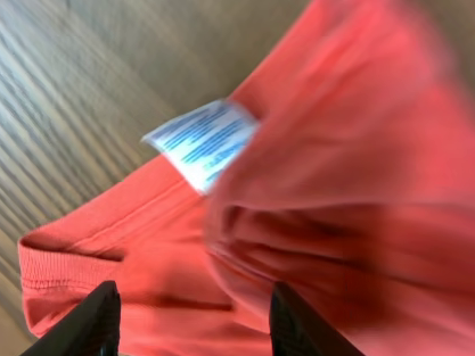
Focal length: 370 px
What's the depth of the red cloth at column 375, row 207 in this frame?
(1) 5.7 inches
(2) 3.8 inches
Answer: 1
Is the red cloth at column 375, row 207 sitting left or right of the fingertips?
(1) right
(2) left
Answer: 1
